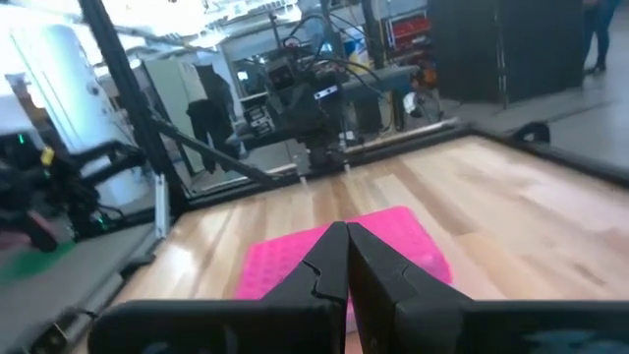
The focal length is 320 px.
The spot at pixel (44,103) has a depth from the camera of 348.2 centimeters.
The camera is separated from the spot at pixel (281,69) by 57.0 centimeters.
Measured from the camera, the spot at pixel (321,104) is 58.5 centimeters away.
